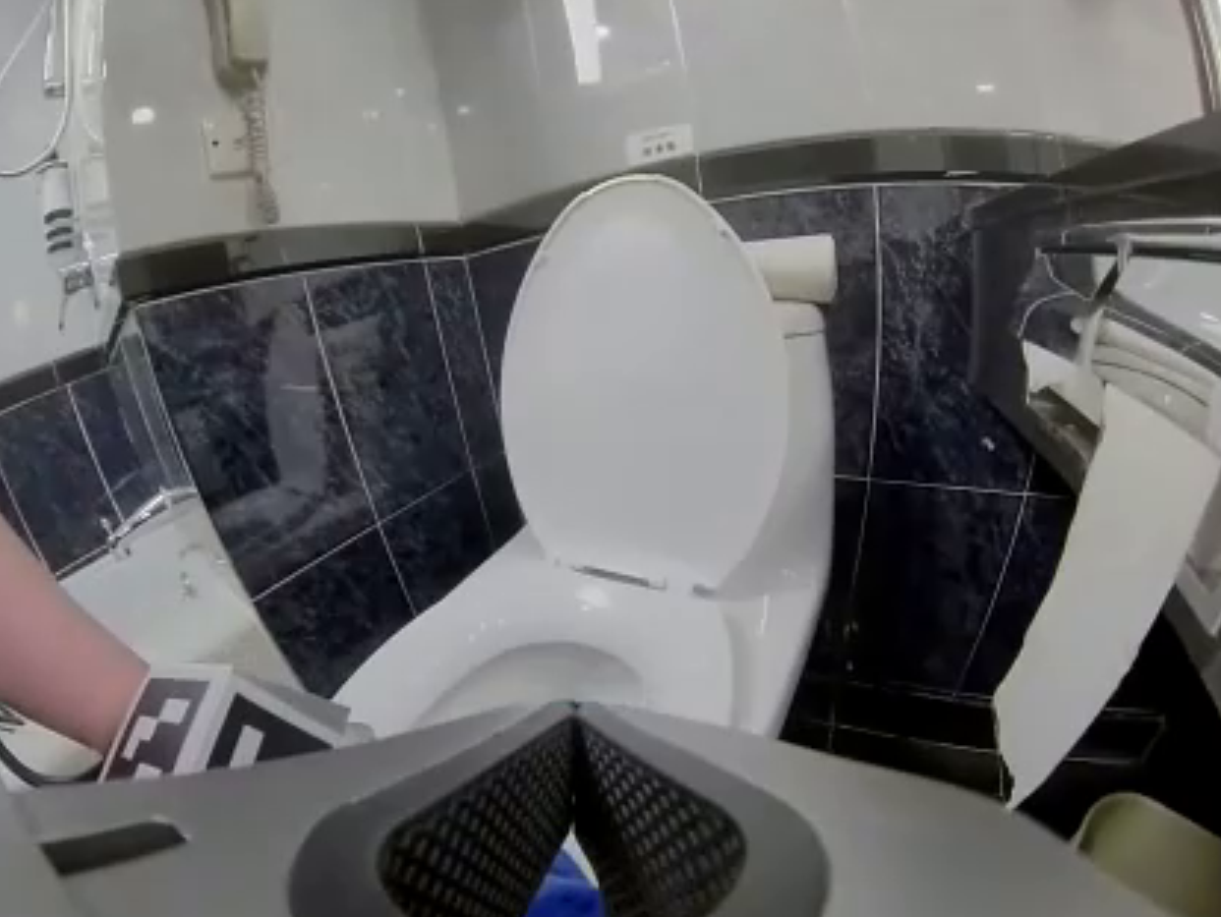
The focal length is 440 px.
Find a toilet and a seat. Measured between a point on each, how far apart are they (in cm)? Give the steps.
Toilet: pixel (665, 573), depth ≈ 47.4 cm
Seat: pixel (532, 632), depth ≈ 49.5 cm
Offset in the image plane ≈ 16.5 cm
Depth offset = 49.5 - 47.4 = 2.1 cm
Straight-line distance = √(offset in the image plane² + depth offset²) = √(16.5² + 2.1²) = 16.6 cm
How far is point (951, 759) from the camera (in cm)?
52.7
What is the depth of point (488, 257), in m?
0.77
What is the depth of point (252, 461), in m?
0.51
